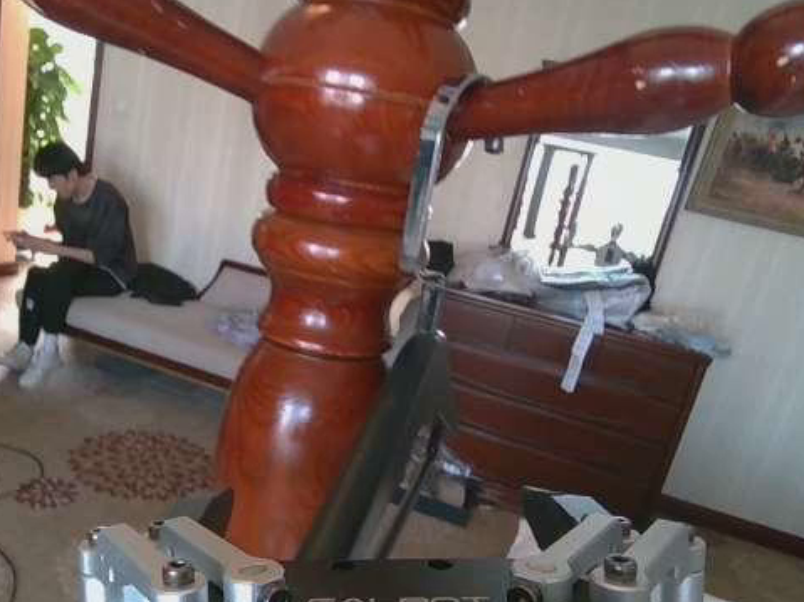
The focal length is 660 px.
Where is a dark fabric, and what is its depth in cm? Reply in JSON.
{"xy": [49, 290], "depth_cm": 311.9}
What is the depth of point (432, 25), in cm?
23.8
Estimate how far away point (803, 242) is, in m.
2.818
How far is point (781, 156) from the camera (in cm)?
276.5
